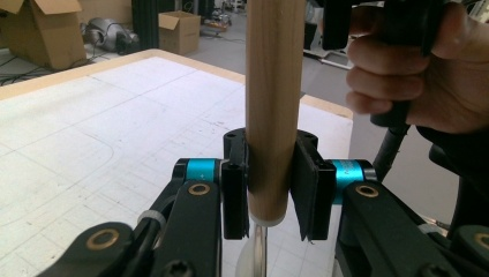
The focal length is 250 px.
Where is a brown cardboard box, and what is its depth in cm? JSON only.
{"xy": [179, 22], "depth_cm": 247.6}
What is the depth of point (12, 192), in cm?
24.5
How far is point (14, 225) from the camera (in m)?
0.22
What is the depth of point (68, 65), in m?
1.97
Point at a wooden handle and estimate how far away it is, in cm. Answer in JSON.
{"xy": [276, 15], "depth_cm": 7.7}
